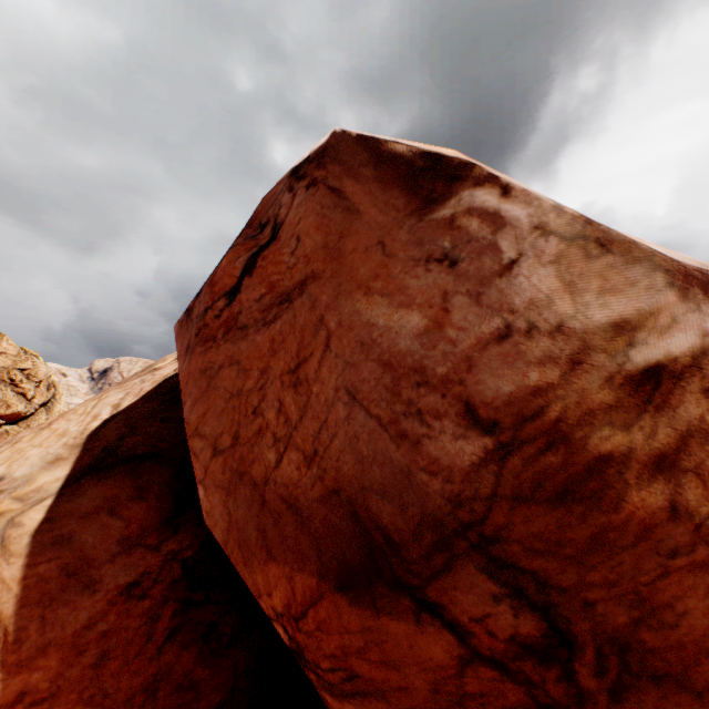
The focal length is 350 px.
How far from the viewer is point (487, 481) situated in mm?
3695

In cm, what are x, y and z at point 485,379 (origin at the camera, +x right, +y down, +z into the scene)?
(149, 28, 403)

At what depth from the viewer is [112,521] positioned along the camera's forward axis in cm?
758

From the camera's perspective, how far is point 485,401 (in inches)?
156

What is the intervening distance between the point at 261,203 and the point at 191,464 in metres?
6.69

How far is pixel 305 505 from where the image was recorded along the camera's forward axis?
5.26 m

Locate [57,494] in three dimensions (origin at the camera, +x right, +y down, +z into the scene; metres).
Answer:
(-6.52, 3.07, 7.77)

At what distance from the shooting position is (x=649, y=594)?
3.56m

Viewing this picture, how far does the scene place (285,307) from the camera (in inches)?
253

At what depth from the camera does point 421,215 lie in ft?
17.1

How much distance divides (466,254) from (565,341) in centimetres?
162

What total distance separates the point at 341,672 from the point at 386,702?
28.9 inches

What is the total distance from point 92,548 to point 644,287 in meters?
10.3

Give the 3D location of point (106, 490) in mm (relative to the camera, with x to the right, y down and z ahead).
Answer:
(-5489, 3009, 7859)

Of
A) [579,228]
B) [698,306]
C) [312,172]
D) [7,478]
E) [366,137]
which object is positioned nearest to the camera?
[698,306]

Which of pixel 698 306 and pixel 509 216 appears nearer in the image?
pixel 698 306

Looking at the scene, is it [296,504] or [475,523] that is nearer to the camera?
[475,523]

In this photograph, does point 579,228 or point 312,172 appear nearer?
point 579,228

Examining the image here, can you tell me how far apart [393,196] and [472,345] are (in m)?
2.88

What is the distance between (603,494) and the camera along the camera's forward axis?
3.51 m

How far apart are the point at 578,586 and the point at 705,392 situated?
2.33m

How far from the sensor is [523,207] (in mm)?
4555

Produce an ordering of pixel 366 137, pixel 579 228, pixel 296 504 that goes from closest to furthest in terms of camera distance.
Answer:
pixel 579 228, pixel 296 504, pixel 366 137
